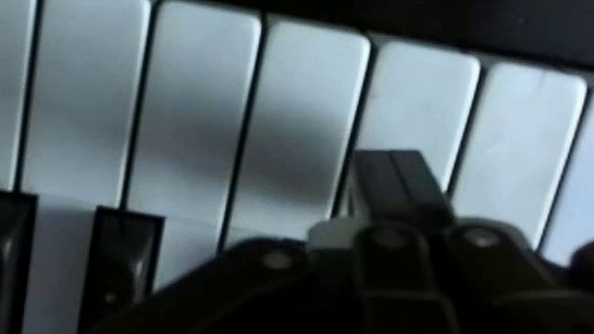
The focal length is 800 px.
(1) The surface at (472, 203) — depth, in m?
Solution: 0.183 metres.
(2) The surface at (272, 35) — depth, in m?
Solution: 0.167 metres.
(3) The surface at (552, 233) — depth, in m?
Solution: 0.187 metres.
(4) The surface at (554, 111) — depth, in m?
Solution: 0.177 metres.
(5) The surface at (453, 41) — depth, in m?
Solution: 0.185 metres.
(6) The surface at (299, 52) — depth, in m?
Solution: 0.169 metres.
